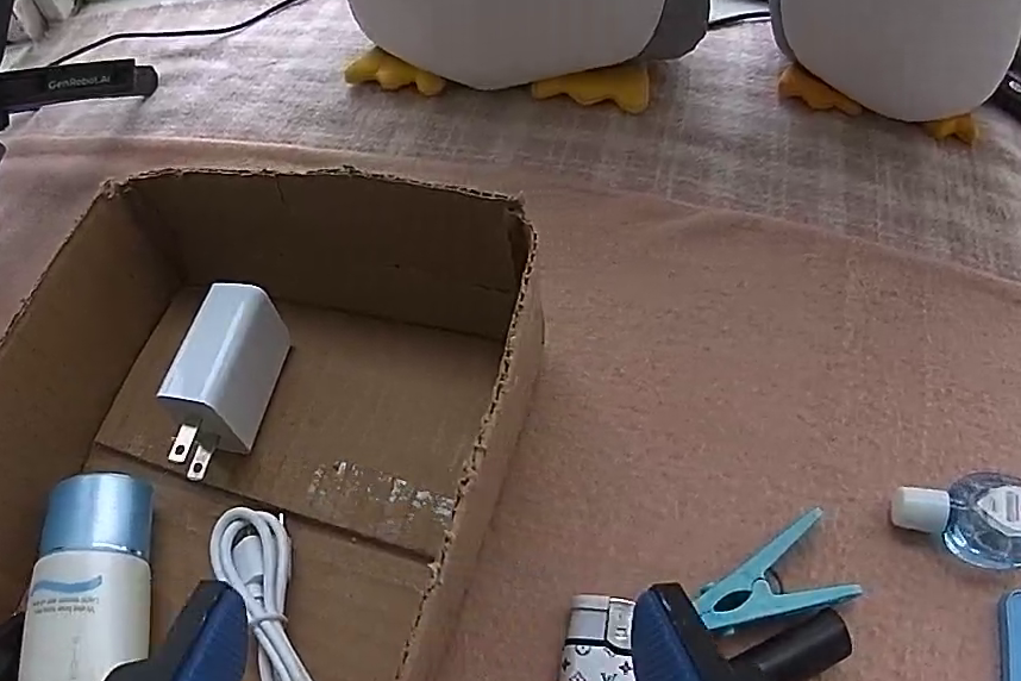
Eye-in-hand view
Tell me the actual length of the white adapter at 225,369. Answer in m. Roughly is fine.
0.06 metres

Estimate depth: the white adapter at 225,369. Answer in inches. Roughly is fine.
9 inches

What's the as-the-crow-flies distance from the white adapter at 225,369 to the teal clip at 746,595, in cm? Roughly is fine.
17 centimetres

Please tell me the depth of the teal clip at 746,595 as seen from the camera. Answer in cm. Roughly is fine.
19 centimetres

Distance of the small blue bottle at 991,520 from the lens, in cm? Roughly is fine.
18 centimetres

